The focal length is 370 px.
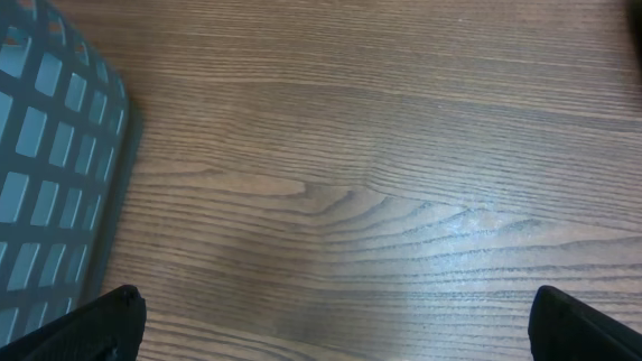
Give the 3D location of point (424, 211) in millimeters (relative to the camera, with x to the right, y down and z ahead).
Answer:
(83, 25, 290)

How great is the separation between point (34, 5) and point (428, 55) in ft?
0.919

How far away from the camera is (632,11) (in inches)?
12.15

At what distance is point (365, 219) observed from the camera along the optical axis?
0.294 meters

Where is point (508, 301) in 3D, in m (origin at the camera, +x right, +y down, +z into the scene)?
(0.141, 0.091, 0.269)

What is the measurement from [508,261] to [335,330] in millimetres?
142

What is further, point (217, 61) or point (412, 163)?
point (217, 61)

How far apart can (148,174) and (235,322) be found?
5.84 inches

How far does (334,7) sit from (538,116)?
0.207 meters

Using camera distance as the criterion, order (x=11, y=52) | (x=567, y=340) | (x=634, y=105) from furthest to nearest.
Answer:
(x=634, y=105), (x=11, y=52), (x=567, y=340)

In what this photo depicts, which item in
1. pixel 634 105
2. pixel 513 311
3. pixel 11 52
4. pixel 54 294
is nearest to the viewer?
pixel 11 52

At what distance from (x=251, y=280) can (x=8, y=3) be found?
0.736 feet

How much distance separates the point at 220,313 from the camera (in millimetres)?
289

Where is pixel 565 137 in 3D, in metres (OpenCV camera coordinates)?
(0.201, -0.036, 0.291)

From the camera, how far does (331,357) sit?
0.896ft

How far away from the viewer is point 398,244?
286 mm

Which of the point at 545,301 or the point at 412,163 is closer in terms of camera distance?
the point at 545,301

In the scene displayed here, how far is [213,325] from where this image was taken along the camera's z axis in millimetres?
288

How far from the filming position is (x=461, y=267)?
10.93 inches

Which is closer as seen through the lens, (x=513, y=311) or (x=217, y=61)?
(x=513, y=311)

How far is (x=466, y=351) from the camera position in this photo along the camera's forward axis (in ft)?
0.866

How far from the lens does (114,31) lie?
1.188 feet

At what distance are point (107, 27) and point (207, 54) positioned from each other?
0.372ft
